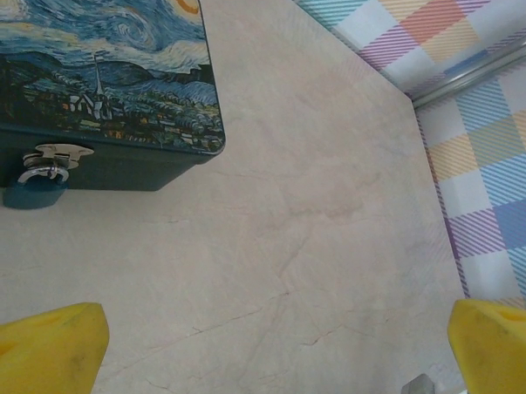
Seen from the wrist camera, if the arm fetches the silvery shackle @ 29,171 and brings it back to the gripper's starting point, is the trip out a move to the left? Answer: Yes.
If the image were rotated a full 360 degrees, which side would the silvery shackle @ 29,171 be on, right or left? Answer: Left.
